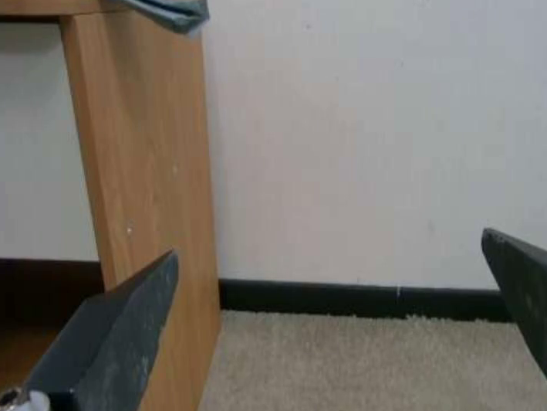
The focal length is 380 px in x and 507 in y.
Operator: How far away from the viewer does the surface at x=42, y=247 sit?
[1] 185 millimetres
[2] 706 millimetres
[3] 95 millimetres
[4] 361 millimetres
Robot: 4
Operator: Given 920 millimetres, is the surface at x=251, y=157 nearer the camera than that?
[1] No
[2] Yes
Robot: 2
Operator: How far does the white wall at x=432, y=106 sit from the carpet at x=395, y=399?
[1] 250 millimetres
[2] 372 millimetres
Robot: 2
Operator: I'm trying to tell which is farther from the camera, the carpet at x=395, y=399 or the surface at x=71, y=246.
[1] the surface at x=71, y=246
[2] the carpet at x=395, y=399
Robot: 2
